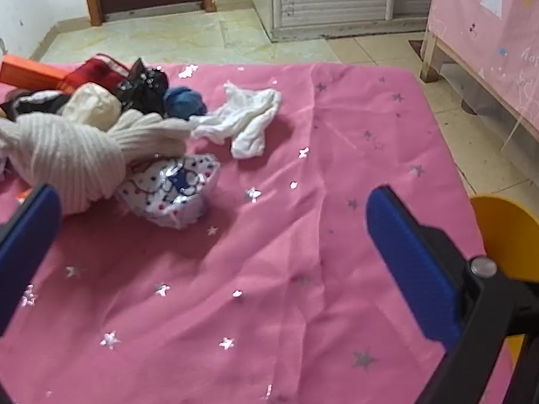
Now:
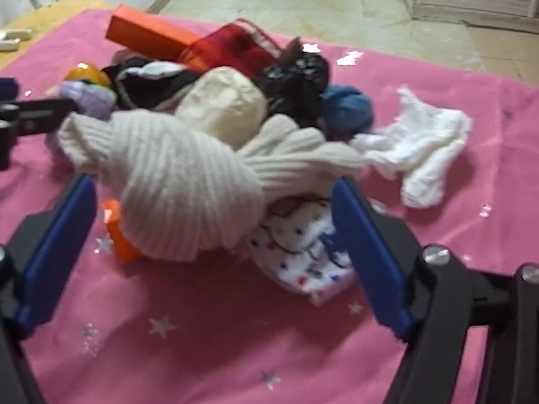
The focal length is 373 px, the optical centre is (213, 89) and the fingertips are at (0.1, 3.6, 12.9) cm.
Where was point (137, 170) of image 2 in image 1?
[38, 144]
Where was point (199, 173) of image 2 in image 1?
[78, 142]
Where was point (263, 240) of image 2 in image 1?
[131, 189]
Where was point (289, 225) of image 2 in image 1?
[146, 176]
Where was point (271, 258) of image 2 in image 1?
[138, 200]
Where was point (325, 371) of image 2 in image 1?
[201, 275]
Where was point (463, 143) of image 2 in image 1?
[275, 109]
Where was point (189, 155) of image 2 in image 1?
[70, 132]
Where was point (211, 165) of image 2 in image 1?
[85, 138]
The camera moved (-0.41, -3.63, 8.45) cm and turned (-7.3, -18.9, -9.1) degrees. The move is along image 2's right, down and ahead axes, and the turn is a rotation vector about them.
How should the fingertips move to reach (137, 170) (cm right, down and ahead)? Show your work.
Same point in image 1: (38, 144)
Lens distortion: large, but it has little effect on this depth
With the camera's turn undone = (38, 144) rotated by (7.3, 18.9, 9.1) degrees = (170, 77)
Disparity in y = 77 - 170 = -93 px
Pixels from centre = 77 - 89 = -12 px
Depth = (focal length * move down - pixels from centre * move ahead) / disparity = (373 * (-3.63) - (-12) * 8.45) / (-93) = (-1353.99 - (-101.4)) / (-93) = -1252.59 / (-93) = 13.5 cm
Right of the camera = (x - centre x) * depth / focal length = (137 - 213) * 13.5 / 373 = -2.8 cm
Down from the camera = (y - centre y) * depth / focal length = (170 - 89) * 13.5 / 373 = 2.9 cm
Offset = (right, down, depth) - fingertips = (-2.8, 2.9, 13.5) - (0.1, 3.6, 12.9) = (-2.9, -0.7, 0.6) cm
Between the fingers? maybe
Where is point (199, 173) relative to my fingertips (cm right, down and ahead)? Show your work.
Same point in image 1: (78, 142)
Lens distortion: small
With the camera's turn undone = (78, 142) rotated by (7.3, 18.9, 9.1) degrees = (204, 81)
Disparity in y = 81 - 173 = -92 px
Pixels from centre = 81 - 89 = -8 px
Depth = (focal length * move down - pixels from centre * move ahead) / disparity = (373 * (-3.63) - (-8) * 8.45) / (-92) = (-1353.99 - (-67.6)) / (-92) = -1286.39 / (-92) = 14.0 cm
Right of the camera = (x - centre x) * depth / focal length = (199 - 213) * 14.0 / 373 = -0.5 cm
Down from the camera = (y - centre y) * depth / focal length = (173 - 89) * 14.0 / 373 = 3.2 cm
Offset = (right, down, depth) - fingertips = (-0.5, 3.2, 14.0) - (0.1, 3.6, 12.9) = (-0.6, -0.4, 1.1) cm
Between the fingers? maybe
